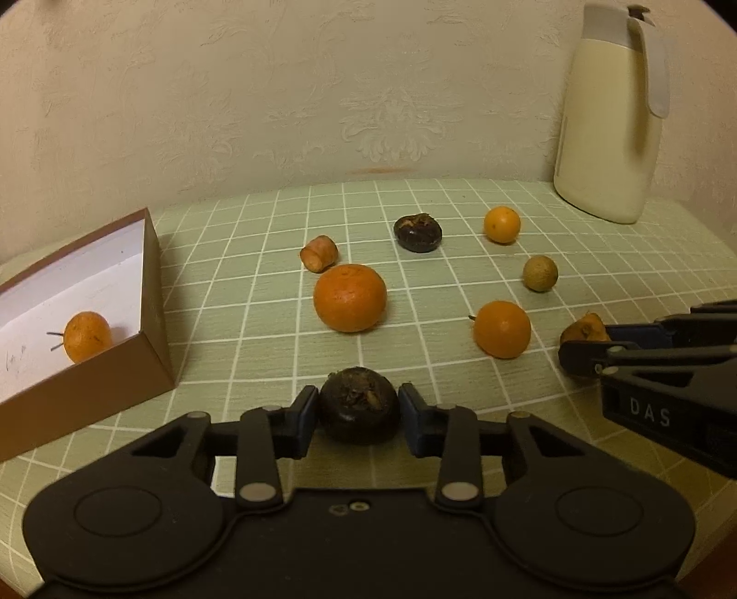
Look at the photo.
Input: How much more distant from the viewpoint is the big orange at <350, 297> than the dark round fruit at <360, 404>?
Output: 51 millimeters.
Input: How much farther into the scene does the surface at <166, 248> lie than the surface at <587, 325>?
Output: 151 millimeters.
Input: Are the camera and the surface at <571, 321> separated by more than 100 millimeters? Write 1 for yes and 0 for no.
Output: 1
